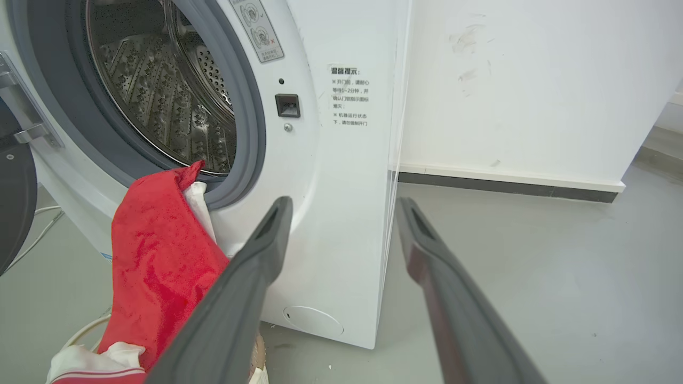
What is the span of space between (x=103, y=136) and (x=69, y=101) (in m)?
0.062

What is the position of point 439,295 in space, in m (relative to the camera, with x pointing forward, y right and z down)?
(0.072, 0.028, 0.030)

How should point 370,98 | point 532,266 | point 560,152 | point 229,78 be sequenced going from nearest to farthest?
1. point 370,98
2. point 229,78
3. point 532,266
4. point 560,152

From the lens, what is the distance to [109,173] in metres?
0.401

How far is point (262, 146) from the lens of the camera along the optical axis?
294 mm

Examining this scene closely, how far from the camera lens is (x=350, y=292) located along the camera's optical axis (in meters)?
0.389

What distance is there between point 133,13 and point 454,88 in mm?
775

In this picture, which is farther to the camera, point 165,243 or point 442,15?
point 442,15

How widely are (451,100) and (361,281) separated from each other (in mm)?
632

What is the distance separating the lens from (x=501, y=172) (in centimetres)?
84.0

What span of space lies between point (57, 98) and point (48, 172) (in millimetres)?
152

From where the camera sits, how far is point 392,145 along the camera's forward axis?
24.5 cm

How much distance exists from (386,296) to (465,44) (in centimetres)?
67.0

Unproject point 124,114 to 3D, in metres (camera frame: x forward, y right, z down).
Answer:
(0.443, -0.371, -0.128)

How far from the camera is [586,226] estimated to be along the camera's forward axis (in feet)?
2.432

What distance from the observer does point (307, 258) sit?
36.1 cm

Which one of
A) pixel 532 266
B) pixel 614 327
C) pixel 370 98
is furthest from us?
pixel 532 266

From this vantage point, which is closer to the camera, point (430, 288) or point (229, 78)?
point (430, 288)

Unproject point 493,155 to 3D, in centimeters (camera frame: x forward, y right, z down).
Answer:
(81.9, 48.7, -10.4)

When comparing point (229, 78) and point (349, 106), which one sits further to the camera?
point (229, 78)

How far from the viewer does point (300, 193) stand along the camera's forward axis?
0.315 meters

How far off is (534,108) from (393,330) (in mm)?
694

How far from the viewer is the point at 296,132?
0.884 feet
